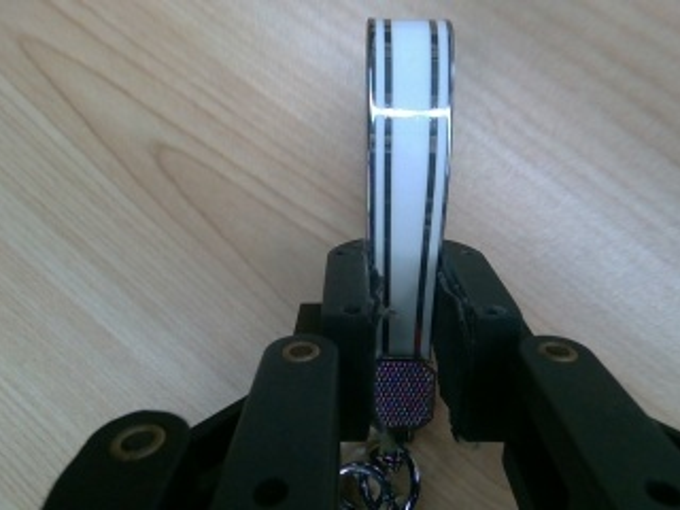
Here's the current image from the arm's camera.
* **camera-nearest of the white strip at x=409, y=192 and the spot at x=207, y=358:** The white strip at x=409, y=192
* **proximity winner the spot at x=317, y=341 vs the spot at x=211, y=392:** The spot at x=317, y=341
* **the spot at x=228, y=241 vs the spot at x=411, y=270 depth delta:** 0.035 metres
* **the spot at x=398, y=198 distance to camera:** 0.081 metres
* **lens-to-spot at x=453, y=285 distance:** 0.081 metres
